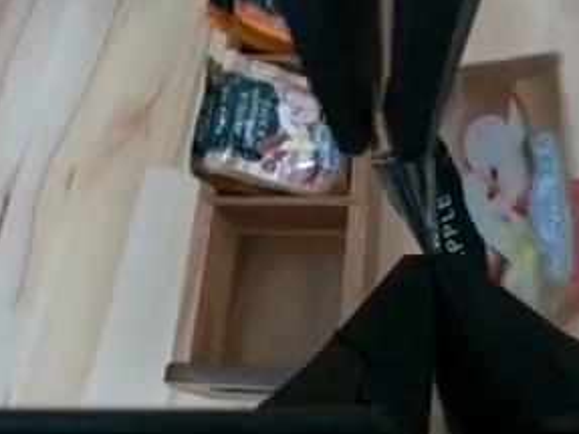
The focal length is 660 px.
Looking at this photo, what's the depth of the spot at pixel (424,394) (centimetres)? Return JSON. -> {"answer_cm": 6.5}
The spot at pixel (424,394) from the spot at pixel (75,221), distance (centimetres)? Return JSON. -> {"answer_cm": 34.1}
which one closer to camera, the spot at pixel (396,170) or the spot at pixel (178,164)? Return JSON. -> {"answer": "spot at pixel (396,170)"}
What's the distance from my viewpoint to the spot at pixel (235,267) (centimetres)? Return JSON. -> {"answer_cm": 33.3}
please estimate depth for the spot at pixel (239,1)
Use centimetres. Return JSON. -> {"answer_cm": 31.9}
